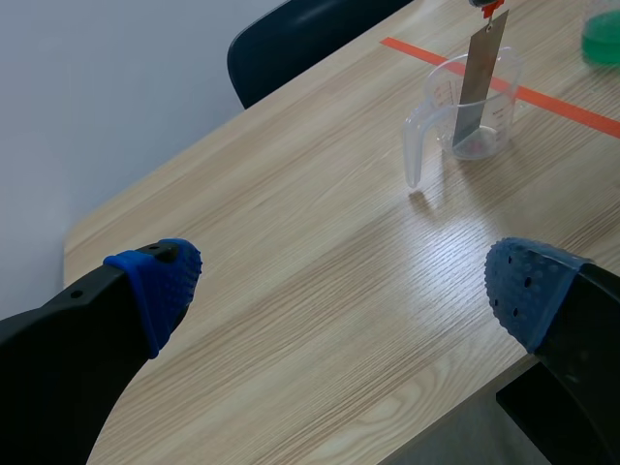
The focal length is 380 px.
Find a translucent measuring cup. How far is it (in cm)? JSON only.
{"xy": [438, 111], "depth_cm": 37.0}
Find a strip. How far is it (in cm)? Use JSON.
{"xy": [572, 111], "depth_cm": 41.2}
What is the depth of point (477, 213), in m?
0.379
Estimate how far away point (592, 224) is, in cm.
32.8
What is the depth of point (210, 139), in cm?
67.5
